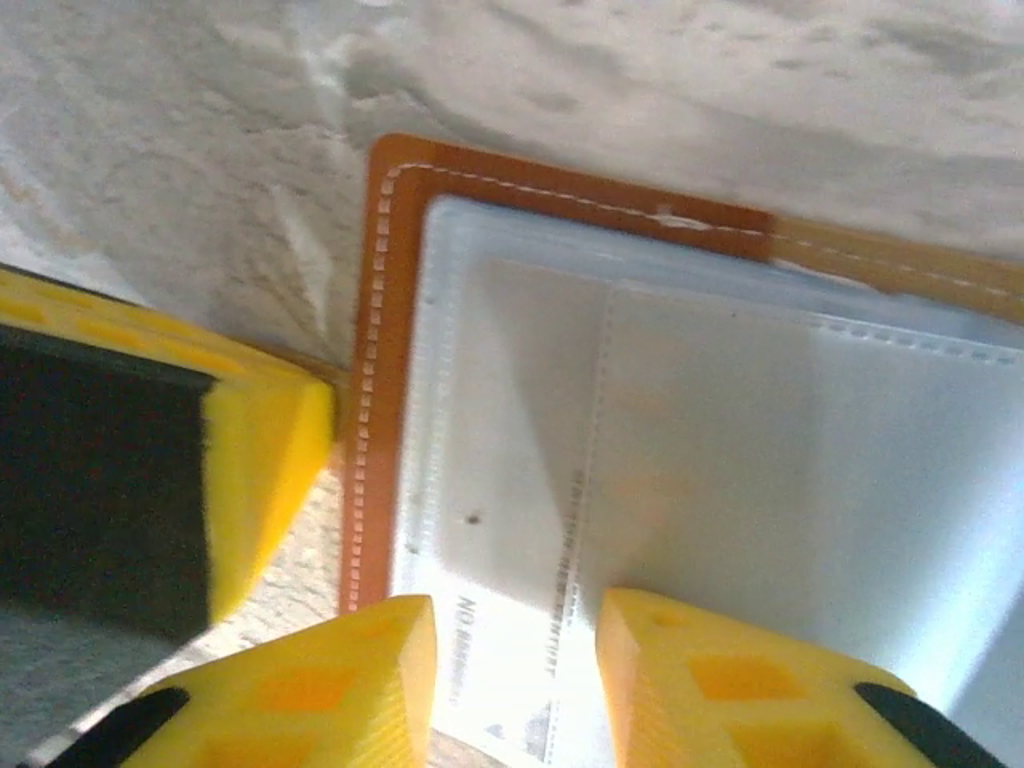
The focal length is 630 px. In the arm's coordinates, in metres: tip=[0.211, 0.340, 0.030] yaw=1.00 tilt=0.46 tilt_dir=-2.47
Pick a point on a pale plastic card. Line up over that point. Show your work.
Pale plastic card: at (487, 632)
Going straight down, the gripper lands at: (541, 591)
Error right in the picture ~ -0.010 m
Error up in the picture ~ -0.011 m
Picture right, in the arm's axes = (cos(yaw), sin(yaw)) = (cos(1.00), sin(1.00)) = (0.540, 0.841)
Picture up, in the arm's axes = (-sin(yaw), cos(yaw)) = (-0.841, 0.540)
Move = error right * picture right + error up * picture up = -0.010 * (0.540, 0.841) + (-0.011) * (-0.841, 0.540) = (0.004, -0.014) m
New position = tip + move = (0.211, 0.340) + (0.004, -0.014) = (0.215, 0.326) m
Distance to move = sqrt(0.004**2 + (-0.014)**2) = 0.015 m
Lined up to begin with (within 0.02 m)? 0.015 < 0.02, so yes
